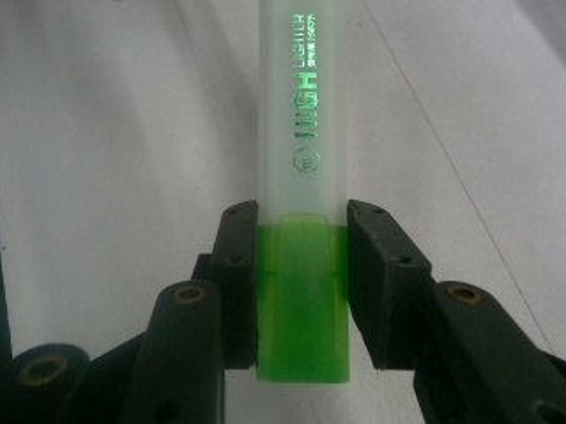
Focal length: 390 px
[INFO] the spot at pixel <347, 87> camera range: 18.4 cm
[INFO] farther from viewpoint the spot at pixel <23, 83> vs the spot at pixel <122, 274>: the spot at pixel <23, 83>
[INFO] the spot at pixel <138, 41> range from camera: 19.4 cm
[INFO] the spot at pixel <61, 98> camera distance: 18.5 cm
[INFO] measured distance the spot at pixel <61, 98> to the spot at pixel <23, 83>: 2.3 cm
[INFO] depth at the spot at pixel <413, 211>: 16.5 cm
